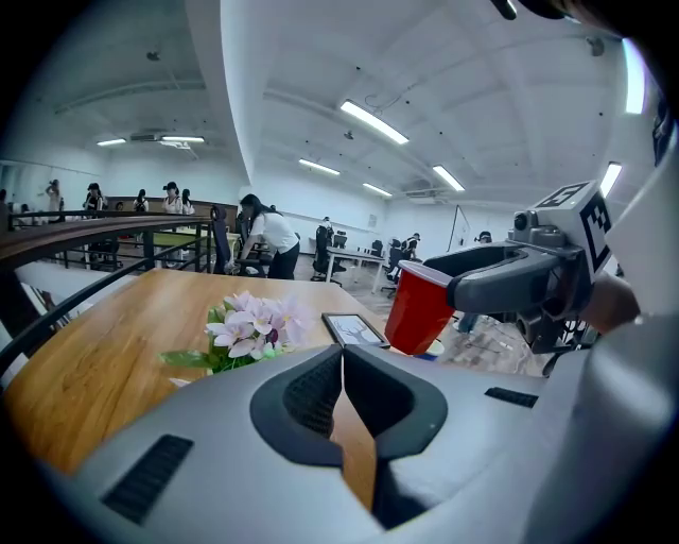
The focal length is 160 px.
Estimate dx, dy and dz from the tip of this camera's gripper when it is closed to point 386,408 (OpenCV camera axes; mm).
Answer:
(16, 18, -45)

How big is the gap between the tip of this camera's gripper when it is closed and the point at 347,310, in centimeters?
54.6

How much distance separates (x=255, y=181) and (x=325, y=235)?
3.78 meters

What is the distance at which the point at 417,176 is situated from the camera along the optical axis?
4.47m

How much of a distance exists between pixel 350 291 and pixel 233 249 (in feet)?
7.30

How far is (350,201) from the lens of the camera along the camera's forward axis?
6017 mm

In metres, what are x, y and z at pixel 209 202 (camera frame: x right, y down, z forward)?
(-4.040, -2.065, 3.943)

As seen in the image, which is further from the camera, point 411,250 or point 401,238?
point 401,238

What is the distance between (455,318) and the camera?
8.715ft

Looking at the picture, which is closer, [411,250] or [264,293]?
[264,293]

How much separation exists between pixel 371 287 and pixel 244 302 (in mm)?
3684

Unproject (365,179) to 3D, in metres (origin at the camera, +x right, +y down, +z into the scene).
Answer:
(0.938, -3.314, 5.408)

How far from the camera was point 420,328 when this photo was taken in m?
0.13

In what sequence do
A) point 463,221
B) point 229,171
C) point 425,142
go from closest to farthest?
point 463,221 < point 425,142 < point 229,171

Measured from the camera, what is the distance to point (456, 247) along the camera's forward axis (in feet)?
6.28

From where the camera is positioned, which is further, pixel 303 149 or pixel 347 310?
pixel 303 149

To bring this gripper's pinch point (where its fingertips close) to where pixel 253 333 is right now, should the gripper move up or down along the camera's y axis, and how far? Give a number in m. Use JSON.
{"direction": "down", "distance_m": 0.025}

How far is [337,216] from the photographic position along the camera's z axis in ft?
19.63

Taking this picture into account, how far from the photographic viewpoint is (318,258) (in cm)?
292.8

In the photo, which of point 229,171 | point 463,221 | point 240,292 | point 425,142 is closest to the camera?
point 240,292

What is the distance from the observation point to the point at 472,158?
2.71 meters

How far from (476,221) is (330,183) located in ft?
16.84

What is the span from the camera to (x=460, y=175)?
3.54 metres

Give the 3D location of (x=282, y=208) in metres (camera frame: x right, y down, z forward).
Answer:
(-1.978, -2.083, 5.173)

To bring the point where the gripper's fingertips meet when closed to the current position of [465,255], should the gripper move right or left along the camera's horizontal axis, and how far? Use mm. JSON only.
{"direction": "right", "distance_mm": 142}

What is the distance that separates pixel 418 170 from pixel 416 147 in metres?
0.89

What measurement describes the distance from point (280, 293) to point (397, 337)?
0.61m
